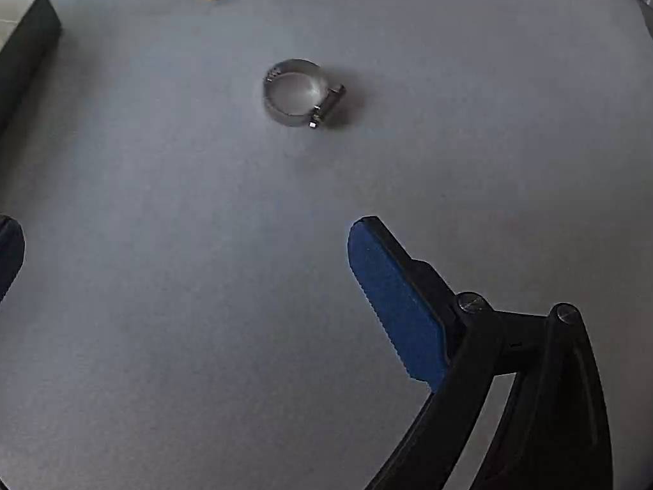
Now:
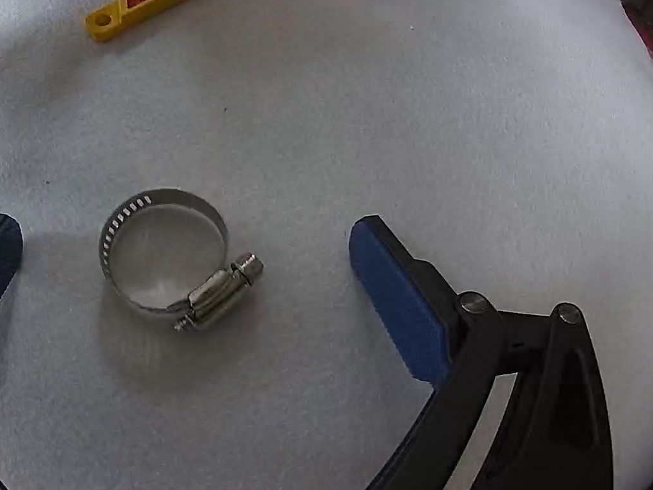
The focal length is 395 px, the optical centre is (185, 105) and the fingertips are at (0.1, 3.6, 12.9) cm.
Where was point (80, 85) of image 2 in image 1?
[215, 24]
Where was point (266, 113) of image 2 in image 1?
[326, 24]
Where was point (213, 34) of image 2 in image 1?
out of view
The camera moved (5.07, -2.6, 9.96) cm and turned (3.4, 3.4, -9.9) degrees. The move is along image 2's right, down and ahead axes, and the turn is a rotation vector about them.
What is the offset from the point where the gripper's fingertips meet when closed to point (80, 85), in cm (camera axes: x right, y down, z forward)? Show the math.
Same point in image 1: (215, 24)
Lens distortion: small
With the camera's turn undone = (215, 24) rotated by (-3.4, -3.4, 9.9) degrees = (203, 53)
Parallax in x = 203 - 80 = 123 px
Pixels from centre = 203 - 185 = 18 px
Depth = (focal length * move right - pixels from centre * move ahead) / parallax = (395 * 5.07 - 18 * 9.96) / 123 = (2002.65 - 179.28) / 123 = 1823.37 / 123 = 14.8 cm
Right of the camera = (x - centre x) * depth / focal length = (80 - 185) * 14.8 / 395 = -3.9 cm
Down from the camera = (y - centre y) * depth / focal length = (85 - 105) * 14.8 / 395 = -0.7 cm
From the fingertips = (right, down, depth) - fingertips = (-3.9, -0.7, 14.8) - (0.1, 3.6, 12.9) = (-4.0, -4.3, 1.9) cm
Is that point where the fingertips would close? no
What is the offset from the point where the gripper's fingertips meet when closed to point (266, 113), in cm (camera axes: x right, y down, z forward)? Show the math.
Same point in image 1: (326, 24)
Lens distortion: too large to triangulate
Depth by eye ≈ 14.0 cm
Right of the camera = (x - centre x) * depth / focal length = (266 - 185) * 14.0 / 395 = 2.9 cm
Down from the camera = (y - centre y) * depth / focal length = (113 - 105) * 14.0 / 395 = 0.3 cm
From the fingertips = (right, down, depth) - fingertips = (2.9, 0.3, 14.0) - (0.1, 3.6, 12.9) = (2.8, -3.3, 1.1) cm
Is that point where the fingertips would close? no
